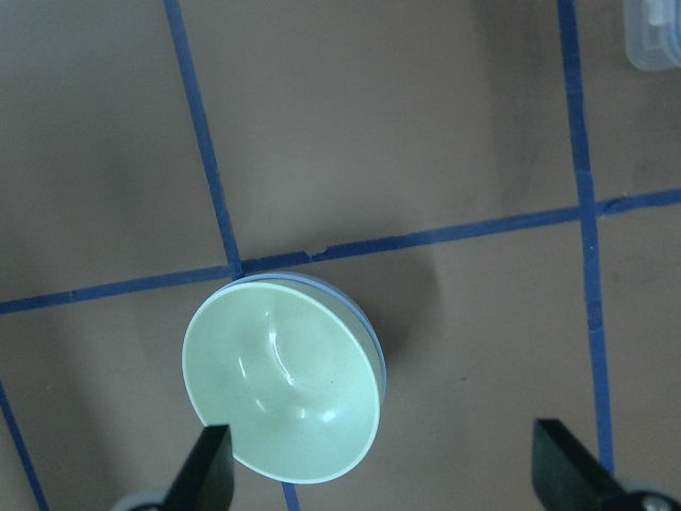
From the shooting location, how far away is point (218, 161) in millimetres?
346

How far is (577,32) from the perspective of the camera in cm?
29.4

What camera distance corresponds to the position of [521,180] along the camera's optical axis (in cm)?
32.0

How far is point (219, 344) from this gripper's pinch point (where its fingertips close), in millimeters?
196

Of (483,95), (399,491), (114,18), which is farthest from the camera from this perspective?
(399,491)

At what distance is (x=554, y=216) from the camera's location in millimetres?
322

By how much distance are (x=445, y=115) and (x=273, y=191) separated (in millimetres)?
126

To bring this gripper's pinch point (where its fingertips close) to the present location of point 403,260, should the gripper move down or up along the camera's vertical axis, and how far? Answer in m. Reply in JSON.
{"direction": "up", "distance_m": 0.056}

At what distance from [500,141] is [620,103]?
2.88 inches

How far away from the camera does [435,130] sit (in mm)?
320

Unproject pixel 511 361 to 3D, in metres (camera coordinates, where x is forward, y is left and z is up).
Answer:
(0.351, -0.120, -0.074)

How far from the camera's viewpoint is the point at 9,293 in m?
0.399

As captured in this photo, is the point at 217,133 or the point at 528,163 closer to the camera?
the point at 528,163

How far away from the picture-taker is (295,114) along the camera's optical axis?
1.083 ft

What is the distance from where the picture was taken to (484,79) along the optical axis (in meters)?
0.308

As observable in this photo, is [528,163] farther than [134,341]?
No

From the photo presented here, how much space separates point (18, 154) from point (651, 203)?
443 mm

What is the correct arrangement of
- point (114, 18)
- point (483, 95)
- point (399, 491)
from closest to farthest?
1. point (483, 95)
2. point (114, 18)
3. point (399, 491)

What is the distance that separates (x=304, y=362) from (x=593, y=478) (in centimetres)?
26.0

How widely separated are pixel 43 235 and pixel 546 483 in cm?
38.6

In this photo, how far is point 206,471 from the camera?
120mm

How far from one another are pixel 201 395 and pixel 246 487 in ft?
0.438

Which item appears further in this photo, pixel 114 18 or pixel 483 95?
pixel 114 18

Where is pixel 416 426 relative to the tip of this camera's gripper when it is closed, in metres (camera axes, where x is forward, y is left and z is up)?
(0.215, -0.044, -0.071)

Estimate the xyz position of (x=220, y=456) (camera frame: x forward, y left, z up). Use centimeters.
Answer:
(13.2, 3.2, -5.3)

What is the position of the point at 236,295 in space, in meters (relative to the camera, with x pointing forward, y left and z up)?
(0.309, 0.066, -0.024)

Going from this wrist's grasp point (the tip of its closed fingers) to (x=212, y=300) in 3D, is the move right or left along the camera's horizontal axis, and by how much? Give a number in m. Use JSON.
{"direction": "left", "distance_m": 0.090}
